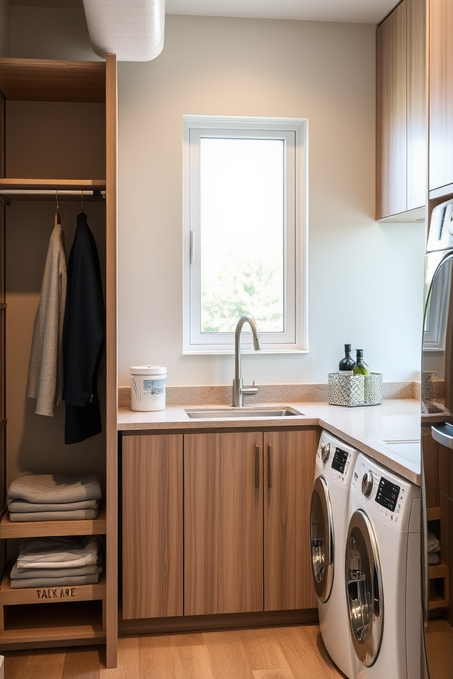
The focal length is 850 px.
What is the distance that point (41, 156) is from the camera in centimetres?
373

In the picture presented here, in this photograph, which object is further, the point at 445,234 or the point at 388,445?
the point at 388,445

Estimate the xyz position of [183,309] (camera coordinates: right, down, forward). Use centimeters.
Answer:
(-20, -14, 389)

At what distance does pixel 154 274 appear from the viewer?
3862 mm

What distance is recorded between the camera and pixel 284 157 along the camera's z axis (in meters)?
4.04

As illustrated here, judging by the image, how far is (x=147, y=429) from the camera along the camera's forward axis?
3.38m

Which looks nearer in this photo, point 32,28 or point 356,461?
point 356,461

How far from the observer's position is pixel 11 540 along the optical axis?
3.76 metres

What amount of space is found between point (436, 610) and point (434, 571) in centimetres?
10

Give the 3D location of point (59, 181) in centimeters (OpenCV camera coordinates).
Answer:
(-64, -60, 326)

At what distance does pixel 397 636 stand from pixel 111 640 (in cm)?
125

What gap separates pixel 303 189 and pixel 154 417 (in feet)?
4.34

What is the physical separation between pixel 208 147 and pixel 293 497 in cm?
167

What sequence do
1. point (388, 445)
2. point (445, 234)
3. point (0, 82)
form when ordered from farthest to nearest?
point (0, 82) → point (388, 445) → point (445, 234)

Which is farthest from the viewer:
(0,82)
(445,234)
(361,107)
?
(361,107)

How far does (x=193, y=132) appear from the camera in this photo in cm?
396

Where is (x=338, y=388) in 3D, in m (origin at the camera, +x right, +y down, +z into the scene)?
(0.51, 0.22, 3.84)

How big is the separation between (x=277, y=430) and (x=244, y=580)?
2.04ft

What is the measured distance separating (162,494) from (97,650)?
2.13ft

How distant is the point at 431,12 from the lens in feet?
8.02

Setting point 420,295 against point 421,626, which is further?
point 420,295

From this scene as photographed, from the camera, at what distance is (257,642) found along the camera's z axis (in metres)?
3.43

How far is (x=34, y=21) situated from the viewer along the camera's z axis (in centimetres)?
373
